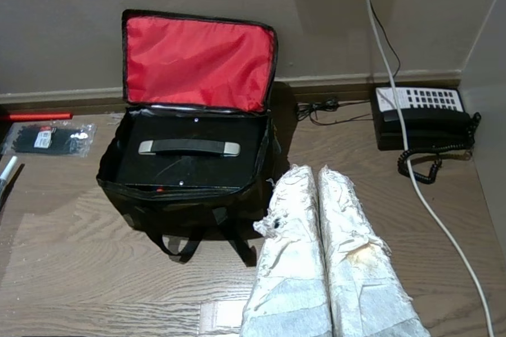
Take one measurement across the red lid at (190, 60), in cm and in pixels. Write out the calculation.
True size ≈ 31.0 cm
Edges: (124, 56), (274, 67)
Size in the image = sqrt((274 - 124)^2 + (67 - 56)^2) = 150 px
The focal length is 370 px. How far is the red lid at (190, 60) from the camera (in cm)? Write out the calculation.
Depth = focal length * true size / size in the image = 370 * 31.0 / 150 = 76.5 cm
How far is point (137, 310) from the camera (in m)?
0.716
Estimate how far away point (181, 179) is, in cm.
67.2
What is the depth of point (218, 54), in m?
0.729
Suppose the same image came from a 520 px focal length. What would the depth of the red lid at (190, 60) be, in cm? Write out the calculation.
Depth = focal length * true size / size in the image = 520 * 31.0 / 150 = 107.5 cm
